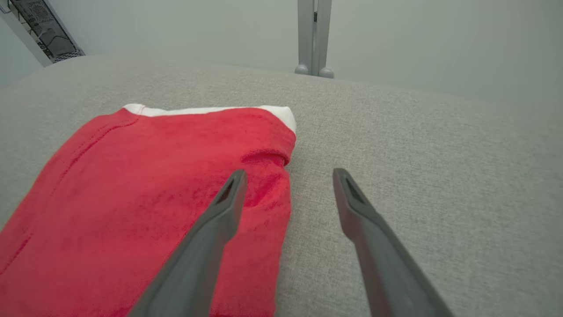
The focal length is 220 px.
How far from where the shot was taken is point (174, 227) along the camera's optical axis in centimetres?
11.9

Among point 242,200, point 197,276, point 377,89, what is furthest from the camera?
point 377,89

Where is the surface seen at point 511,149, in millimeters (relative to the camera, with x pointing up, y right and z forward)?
(8, 218, 197)

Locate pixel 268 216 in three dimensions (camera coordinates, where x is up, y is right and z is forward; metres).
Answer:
(-0.034, -0.007, 0.125)

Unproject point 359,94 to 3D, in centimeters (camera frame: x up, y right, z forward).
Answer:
(7.9, 9.8, 27.2)

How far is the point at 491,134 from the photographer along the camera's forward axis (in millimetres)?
213

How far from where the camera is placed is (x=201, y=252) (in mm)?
68

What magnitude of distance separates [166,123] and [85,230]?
8.4 centimetres

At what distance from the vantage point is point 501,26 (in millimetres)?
390

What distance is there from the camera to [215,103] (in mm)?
260

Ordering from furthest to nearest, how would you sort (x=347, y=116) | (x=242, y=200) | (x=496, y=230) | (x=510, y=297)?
1. (x=347, y=116)
2. (x=496, y=230)
3. (x=510, y=297)
4. (x=242, y=200)

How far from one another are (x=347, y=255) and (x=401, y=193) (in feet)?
0.22

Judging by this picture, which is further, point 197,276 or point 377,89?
point 377,89

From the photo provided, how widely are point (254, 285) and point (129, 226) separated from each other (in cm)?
7.6

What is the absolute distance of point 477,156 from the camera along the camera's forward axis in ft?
0.63

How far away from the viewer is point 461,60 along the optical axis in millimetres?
456

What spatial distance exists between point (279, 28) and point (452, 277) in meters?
0.59

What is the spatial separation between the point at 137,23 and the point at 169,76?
566 millimetres

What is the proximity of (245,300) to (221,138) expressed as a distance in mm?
92

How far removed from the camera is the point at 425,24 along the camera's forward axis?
1.424 feet

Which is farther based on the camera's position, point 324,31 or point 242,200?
point 324,31

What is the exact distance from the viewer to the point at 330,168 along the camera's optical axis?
7.38 inches

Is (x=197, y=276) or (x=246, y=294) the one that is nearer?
(x=197, y=276)
